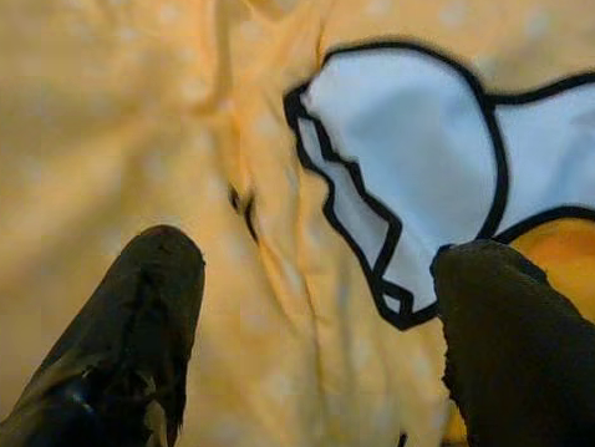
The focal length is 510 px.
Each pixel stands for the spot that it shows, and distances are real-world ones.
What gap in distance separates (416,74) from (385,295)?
87 millimetres

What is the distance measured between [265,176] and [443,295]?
125 millimetres

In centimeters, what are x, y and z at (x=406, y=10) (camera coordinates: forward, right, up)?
(20.8, 4.5, 8.8)

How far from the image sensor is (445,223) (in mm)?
198

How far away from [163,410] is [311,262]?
0.450 ft

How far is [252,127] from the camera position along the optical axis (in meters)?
0.225

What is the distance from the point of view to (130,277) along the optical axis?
77mm

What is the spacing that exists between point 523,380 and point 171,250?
5.9cm

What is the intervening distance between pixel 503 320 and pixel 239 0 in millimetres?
233

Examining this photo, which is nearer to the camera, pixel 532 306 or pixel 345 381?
pixel 532 306

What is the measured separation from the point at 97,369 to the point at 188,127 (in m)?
0.193

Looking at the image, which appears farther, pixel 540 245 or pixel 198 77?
pixel 198 77

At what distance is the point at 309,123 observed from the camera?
0.210m

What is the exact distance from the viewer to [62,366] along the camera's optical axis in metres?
0.062

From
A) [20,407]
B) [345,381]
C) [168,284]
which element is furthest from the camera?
[345,381]

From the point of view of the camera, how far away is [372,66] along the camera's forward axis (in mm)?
199

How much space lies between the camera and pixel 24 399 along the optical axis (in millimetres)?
61

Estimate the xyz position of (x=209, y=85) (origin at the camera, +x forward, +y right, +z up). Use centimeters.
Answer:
(24.5, -4.3, 6.8)

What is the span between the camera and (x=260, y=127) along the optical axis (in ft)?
0.730

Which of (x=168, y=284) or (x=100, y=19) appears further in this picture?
(x=100, y=19)

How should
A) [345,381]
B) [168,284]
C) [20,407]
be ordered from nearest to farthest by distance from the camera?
[20,407]
[168,284]
[345,381]

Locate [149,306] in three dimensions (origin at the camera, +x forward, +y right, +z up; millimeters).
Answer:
(72, -21, -12)

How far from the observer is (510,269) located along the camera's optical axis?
0.086 m
